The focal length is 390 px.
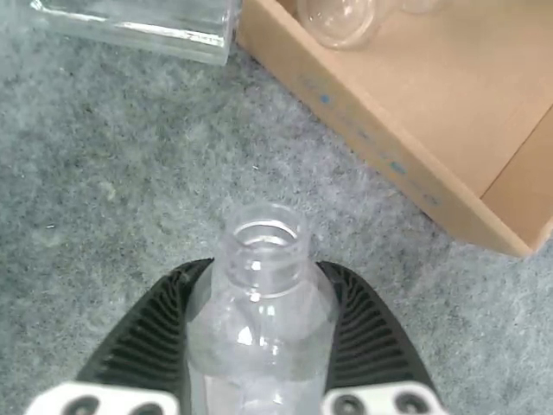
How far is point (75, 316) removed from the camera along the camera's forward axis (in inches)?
7.22

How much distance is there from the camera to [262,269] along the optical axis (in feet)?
0.354

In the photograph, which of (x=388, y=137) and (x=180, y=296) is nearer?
(x=180, y=296)

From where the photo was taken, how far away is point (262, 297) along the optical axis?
108mm

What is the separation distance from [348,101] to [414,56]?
7.8cm

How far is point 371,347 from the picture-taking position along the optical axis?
0.301ft

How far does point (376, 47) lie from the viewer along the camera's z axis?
19.9 cm

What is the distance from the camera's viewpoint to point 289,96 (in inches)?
7.64

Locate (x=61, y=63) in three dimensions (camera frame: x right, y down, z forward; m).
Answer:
(-0.099, -0.064, 0.173)

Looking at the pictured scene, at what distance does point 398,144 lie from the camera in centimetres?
15.2

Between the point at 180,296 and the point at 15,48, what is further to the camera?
the point at 15,48

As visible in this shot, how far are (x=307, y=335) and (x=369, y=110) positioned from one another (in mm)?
84

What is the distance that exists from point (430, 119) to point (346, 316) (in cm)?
14.4

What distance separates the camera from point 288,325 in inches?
4.27

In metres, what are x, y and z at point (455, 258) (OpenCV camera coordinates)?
(0.097, 0.029, 0.222)

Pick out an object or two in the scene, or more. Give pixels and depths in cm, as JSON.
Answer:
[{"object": "uncapped bottle", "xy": [259, 341], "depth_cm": 10.8}]

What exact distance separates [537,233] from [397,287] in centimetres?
7.4

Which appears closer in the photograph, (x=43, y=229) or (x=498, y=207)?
(x=43, y=229)
